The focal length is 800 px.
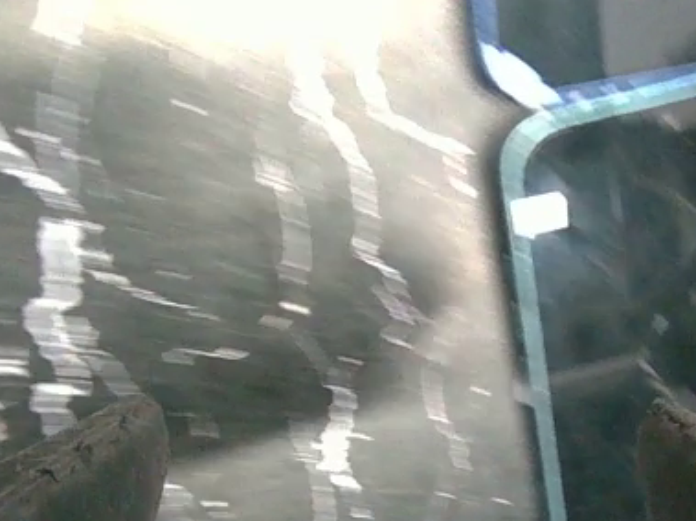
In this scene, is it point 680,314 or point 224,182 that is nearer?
point 224,182

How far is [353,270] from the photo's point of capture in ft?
0.596

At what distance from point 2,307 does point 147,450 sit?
0.161ft

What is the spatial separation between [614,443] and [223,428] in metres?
0.105

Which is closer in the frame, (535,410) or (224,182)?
(224,182)

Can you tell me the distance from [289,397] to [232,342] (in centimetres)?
1.9

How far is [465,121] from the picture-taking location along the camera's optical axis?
0.181 m

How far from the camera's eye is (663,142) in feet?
0.627

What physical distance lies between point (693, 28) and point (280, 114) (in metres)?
0.099

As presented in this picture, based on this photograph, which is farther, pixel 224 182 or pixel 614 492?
pixel 614 492

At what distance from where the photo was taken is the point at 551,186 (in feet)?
0.615

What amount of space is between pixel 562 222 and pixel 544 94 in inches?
1.23

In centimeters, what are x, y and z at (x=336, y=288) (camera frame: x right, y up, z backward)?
(-0.2, -0.7, -18.2)

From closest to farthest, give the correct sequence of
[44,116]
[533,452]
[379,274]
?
[44,116] < [379,274] < [533,452]

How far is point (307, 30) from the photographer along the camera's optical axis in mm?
169

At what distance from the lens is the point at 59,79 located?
16.0 cm

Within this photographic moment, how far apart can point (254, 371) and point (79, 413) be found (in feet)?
0.125

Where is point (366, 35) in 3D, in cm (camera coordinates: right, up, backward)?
(0.4, 4.7, -17.2)

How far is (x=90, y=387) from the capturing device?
0.173 meters

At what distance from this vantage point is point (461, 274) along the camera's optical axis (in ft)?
0.618

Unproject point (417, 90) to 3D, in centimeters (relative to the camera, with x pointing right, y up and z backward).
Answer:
(1.6, 3.7, -17.7)

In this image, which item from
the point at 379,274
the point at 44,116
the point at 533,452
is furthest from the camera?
the point at 533,452

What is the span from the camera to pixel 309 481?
190 mm
